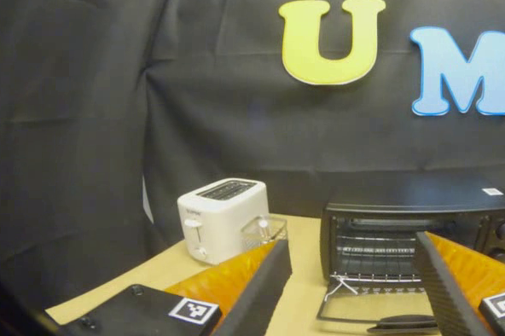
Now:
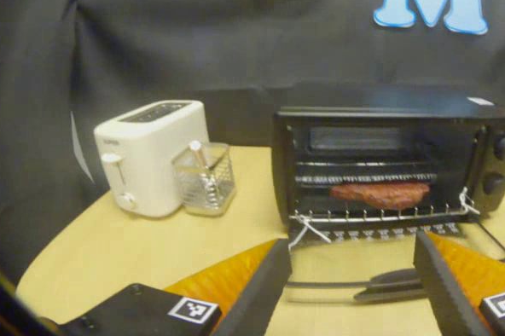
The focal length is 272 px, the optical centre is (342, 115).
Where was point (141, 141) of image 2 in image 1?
[218, 215]
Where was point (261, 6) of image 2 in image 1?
[313, 98]
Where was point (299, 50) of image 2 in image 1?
[348, 138]
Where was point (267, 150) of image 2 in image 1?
[316, 224]
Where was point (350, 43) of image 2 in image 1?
[391, 131]
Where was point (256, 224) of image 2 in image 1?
[304, 279]
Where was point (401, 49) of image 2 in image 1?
[437, 136]
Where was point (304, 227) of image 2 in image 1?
[340, 283]
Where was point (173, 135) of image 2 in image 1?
[243, 210]
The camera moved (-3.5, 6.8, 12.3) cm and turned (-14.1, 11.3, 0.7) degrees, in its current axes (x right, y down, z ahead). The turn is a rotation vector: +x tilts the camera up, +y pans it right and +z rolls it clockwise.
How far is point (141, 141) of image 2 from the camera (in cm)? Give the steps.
Match in image 1: (218, 215)
Lens distortion: too large to triangulate
Depth ≈ 31.5 cm
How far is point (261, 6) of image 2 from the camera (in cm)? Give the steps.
Match in image 1: (313, 98)
Lens distortion: too large to triangulate
Depth ≈ 64.3 cm
